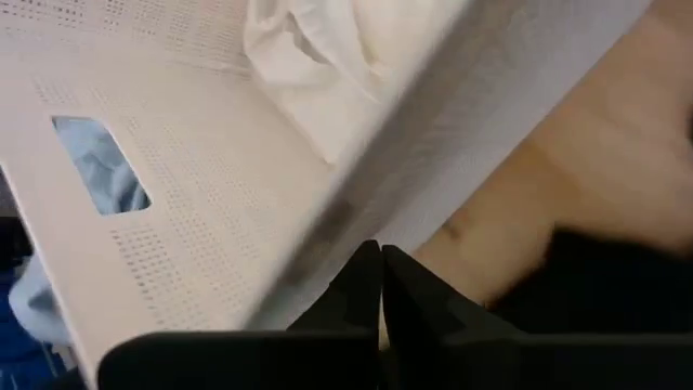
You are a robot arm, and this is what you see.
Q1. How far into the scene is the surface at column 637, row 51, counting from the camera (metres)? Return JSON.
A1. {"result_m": 0.194}

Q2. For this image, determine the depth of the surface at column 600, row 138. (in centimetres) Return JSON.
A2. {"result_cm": 20.8}

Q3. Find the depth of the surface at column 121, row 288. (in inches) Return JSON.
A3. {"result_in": 5.7}

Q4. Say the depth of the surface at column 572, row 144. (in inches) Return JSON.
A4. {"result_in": 8.5}

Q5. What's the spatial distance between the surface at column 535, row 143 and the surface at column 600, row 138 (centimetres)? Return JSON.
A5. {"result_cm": 3.5}

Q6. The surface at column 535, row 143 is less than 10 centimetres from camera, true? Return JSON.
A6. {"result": false}

